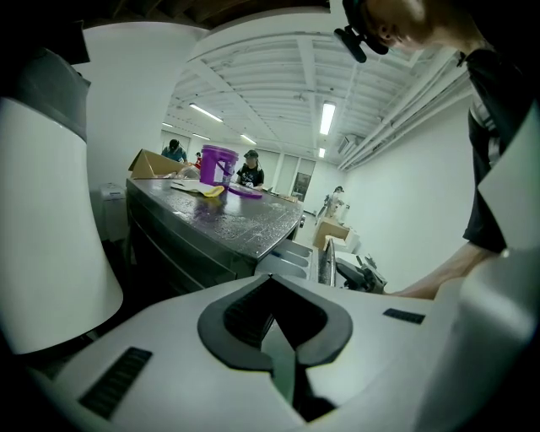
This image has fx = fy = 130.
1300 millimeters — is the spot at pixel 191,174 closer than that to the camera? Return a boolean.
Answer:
True
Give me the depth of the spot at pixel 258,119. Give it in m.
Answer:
The camera is 3.295 meters from the spot at pixel 258,119.
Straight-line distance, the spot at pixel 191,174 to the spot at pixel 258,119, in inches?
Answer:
Looks like 142.9 inches.
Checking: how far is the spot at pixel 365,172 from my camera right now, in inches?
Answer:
Looks like 114.8 inches.
